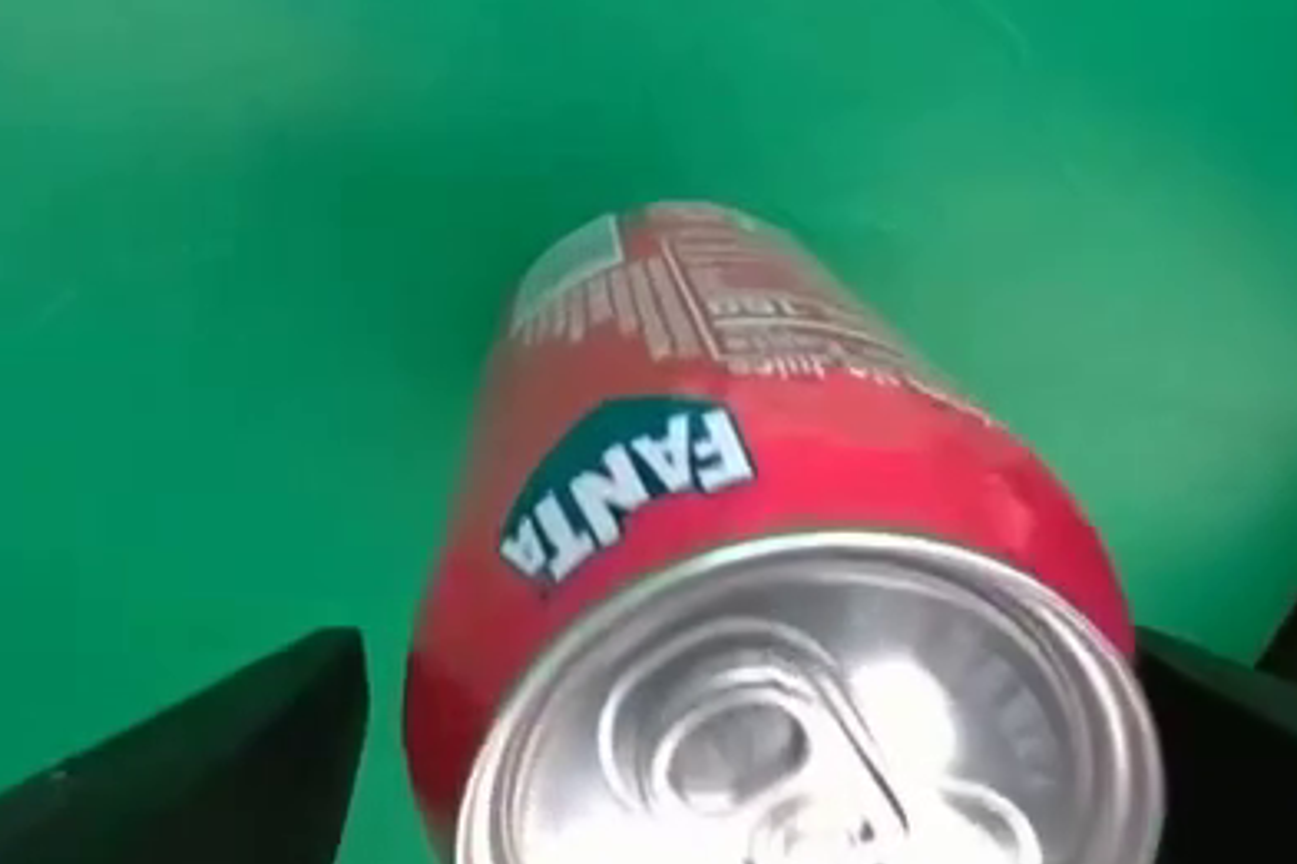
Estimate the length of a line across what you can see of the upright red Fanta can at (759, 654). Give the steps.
Real span ≈ 5.8 cm
Edges: (409, 737), (1111, 571)
Span in the image = √((1111 - 409)² + (737 - 571)²) = 721 px
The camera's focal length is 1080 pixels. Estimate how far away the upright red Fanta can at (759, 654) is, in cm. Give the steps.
Depth = focal length · real span / span in the image = 1080 · 5.8 / 721 = 8.7 cm
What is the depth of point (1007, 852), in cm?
8.9
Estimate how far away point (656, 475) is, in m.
0.082
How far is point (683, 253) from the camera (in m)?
0.137
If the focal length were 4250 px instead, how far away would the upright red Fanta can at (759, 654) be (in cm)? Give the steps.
Depth = focal length · real span / span in the image = 4250 · 5.8 / 721 = 34.2 cm
